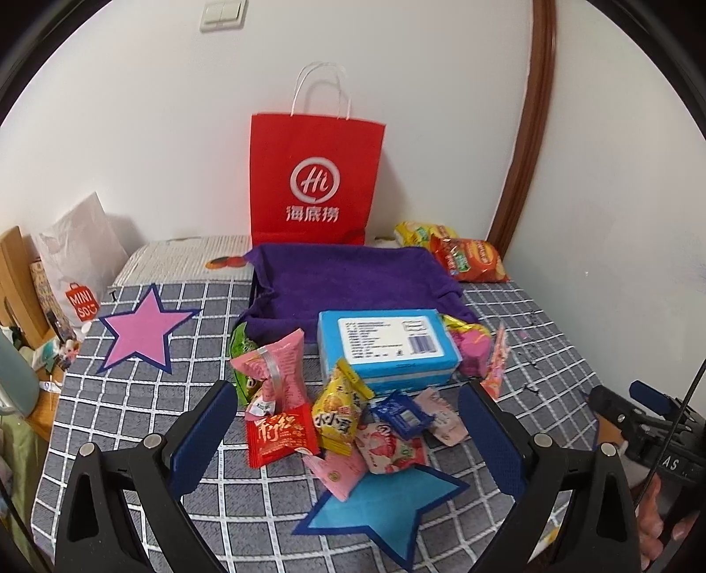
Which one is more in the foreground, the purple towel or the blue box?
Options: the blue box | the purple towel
the blue box

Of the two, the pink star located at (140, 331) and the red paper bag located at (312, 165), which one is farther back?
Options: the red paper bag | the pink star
the red paper bag

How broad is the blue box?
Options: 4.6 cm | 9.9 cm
9.9 cm

